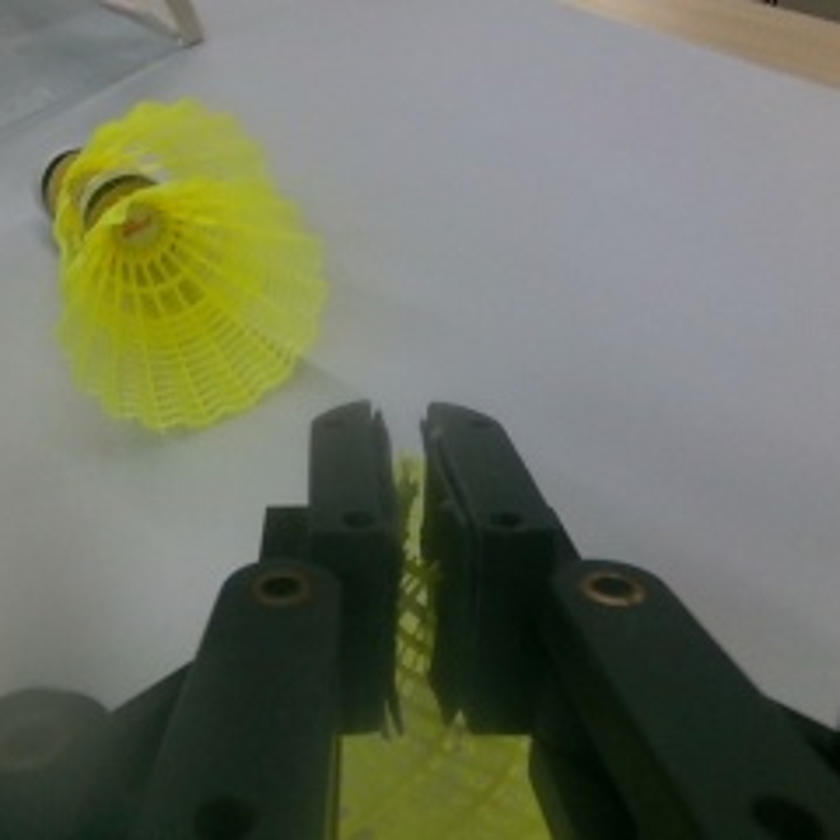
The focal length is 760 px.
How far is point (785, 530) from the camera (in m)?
0.17
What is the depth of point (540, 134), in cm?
26.8
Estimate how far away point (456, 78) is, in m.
0.29
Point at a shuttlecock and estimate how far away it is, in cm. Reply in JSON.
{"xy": [190, 253], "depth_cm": 21.5}
